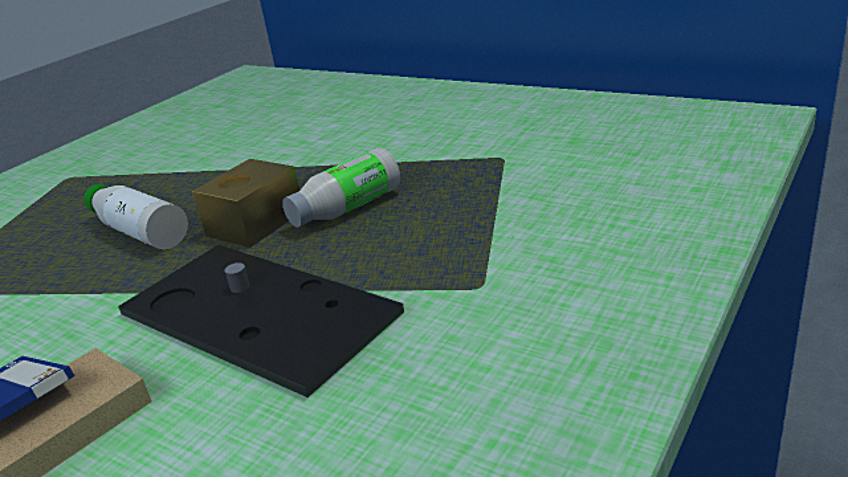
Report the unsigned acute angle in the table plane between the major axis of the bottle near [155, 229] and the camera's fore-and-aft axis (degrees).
46
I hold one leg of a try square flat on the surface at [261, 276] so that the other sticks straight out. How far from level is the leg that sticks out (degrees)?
90
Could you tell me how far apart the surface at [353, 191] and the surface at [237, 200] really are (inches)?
4
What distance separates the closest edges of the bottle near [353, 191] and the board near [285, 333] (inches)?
2
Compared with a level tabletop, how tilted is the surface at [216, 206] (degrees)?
90
